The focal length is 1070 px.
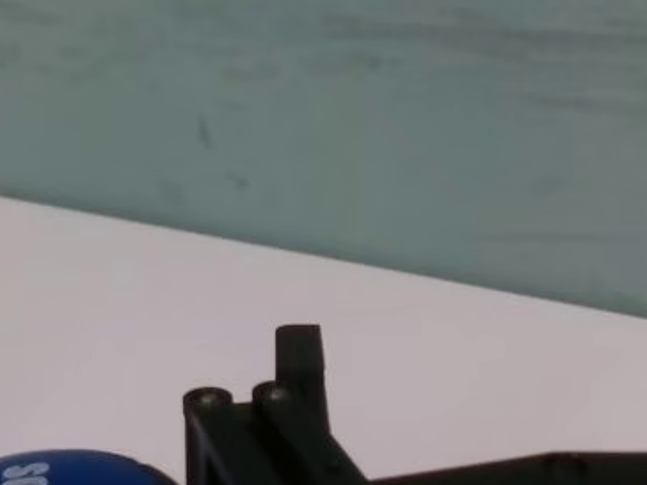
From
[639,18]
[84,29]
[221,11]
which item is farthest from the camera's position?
[84,29]

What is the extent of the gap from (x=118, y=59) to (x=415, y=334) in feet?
0.602

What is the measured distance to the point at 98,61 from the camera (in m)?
0.473

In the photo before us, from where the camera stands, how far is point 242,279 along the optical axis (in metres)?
0.437

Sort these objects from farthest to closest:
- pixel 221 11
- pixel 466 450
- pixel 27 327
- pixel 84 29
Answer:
pixel 84 29, pixel 221 11, pixel 27 327, pixel 466 450

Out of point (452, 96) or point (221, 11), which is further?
point (221, 11)

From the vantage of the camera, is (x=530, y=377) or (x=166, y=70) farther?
(x=166, y=70)

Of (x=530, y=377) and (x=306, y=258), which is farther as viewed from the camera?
(x=306, y=258)

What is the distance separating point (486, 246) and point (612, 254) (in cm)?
4.7

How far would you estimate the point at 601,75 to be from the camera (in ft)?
1.243

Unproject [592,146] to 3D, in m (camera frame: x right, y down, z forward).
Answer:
(0.096, -0.035, 0.390)

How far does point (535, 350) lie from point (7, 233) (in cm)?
24.6

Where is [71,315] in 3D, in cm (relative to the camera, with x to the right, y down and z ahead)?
(-9.7, 2.8, 41.3)

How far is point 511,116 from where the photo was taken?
0.399 m

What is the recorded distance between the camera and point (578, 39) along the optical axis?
377 millimetres

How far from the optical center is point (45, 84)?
1.613 ft

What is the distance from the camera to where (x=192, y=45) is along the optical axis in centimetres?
44.7

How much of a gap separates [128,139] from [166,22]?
0.202 ft

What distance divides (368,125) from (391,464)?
0.497ft

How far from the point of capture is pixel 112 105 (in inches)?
18.86

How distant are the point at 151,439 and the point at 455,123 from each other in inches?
6.52

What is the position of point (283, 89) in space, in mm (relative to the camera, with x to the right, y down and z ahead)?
(-16, -62, 436)

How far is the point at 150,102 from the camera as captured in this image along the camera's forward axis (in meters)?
0.469
